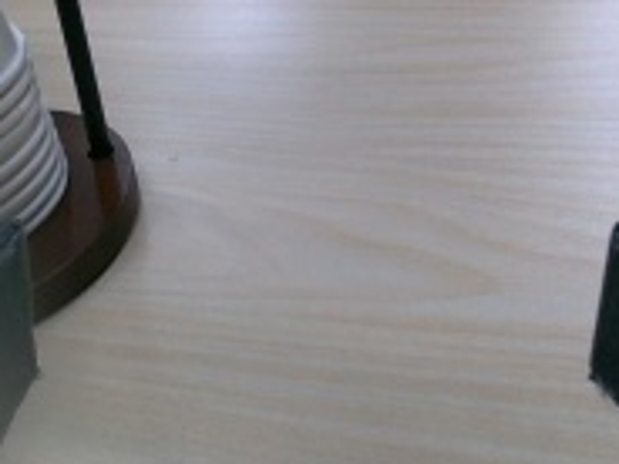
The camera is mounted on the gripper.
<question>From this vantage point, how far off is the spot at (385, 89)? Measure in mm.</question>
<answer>Approximately 265 millimeters</answer>
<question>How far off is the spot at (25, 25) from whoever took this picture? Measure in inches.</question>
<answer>Approximately 13.5 inches</answer>
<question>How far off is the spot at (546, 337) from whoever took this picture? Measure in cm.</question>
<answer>Approximately 17.2 centimeters</answer>
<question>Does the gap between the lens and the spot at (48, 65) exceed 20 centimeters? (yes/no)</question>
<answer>Yes</answer>
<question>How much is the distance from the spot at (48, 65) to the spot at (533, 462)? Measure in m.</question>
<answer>Approximately 0.250 meters</answer>
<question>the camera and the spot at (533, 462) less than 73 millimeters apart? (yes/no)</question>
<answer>No</answer>
